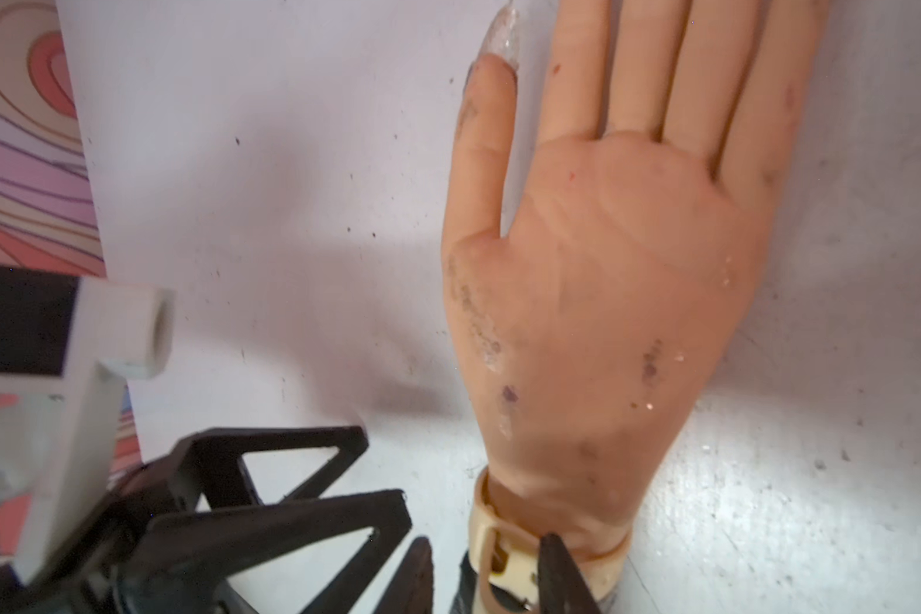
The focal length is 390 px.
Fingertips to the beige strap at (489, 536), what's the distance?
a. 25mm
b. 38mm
a

